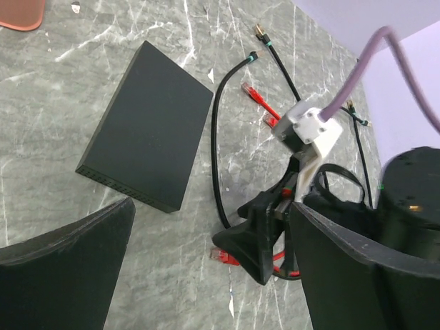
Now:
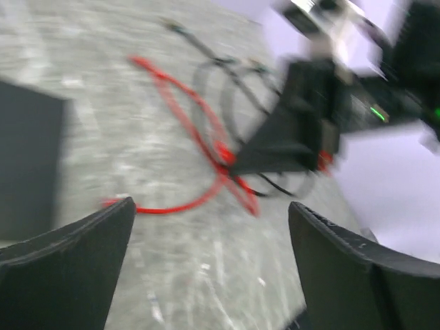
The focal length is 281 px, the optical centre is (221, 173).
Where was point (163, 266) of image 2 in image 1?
hidden
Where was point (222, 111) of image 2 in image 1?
hidden
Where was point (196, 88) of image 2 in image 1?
hidden
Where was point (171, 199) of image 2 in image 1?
hidden
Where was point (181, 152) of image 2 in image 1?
[278, 165]
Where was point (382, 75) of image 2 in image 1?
moved
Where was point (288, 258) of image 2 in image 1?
hidden
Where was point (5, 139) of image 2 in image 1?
[165, 113]
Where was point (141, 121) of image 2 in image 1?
[254, 127]
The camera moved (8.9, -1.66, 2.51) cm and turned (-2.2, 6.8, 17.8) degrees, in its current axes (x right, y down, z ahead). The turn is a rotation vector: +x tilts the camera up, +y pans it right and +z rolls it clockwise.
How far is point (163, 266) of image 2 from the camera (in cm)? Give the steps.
In image 1: hidden, so can't triangulate
Depth: about 33.2 cm
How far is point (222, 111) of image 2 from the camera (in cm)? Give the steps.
In image 1: hidden, so can't triangulate
Depth: about 54.3 cm
